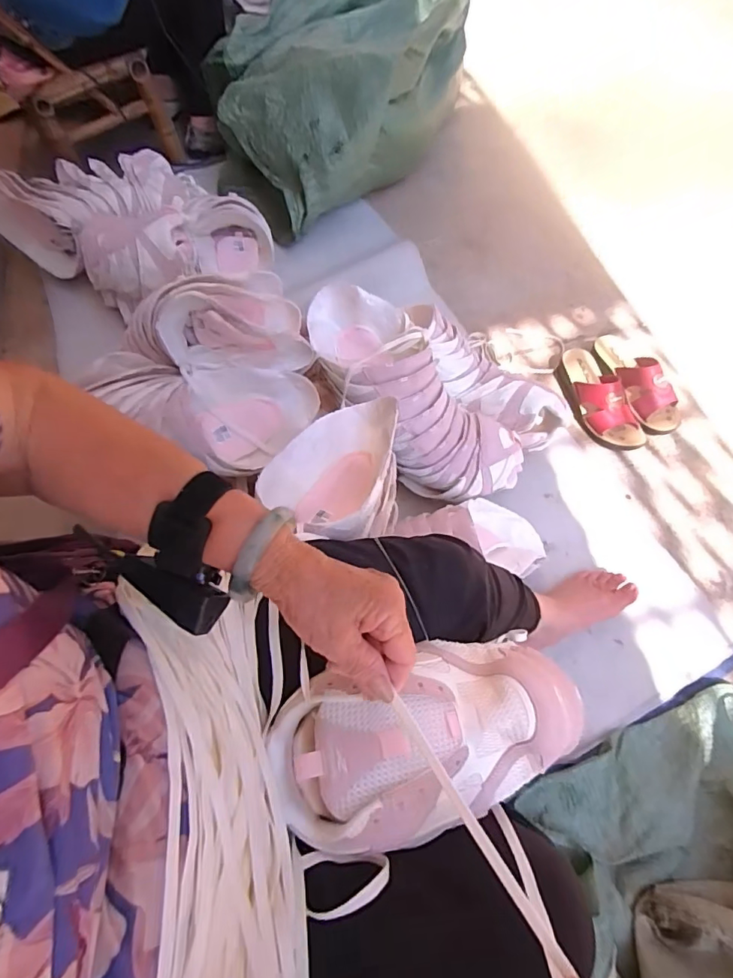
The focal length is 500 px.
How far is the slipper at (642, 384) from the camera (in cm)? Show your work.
Edges: (608, 335), (671, 432)
Real size across the view ≈ 21.8 cm
Size in the image = √((671 - 608)² + (432 - 335)²) = 116 px
Depth = focal length · real size / size in the image = 500 · 21.8 / 116 = 94.0 cm
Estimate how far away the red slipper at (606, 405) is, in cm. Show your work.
Edges: (574, 347), (624, 450)
Real size across the view ≈ 21.3 cm
Size in the image = √((624 - 574)² + (450 - 347)²) = 114 px
Depth = focal length · real size / size in the image = 500 · 21.3 / 114 = 93.4 cm
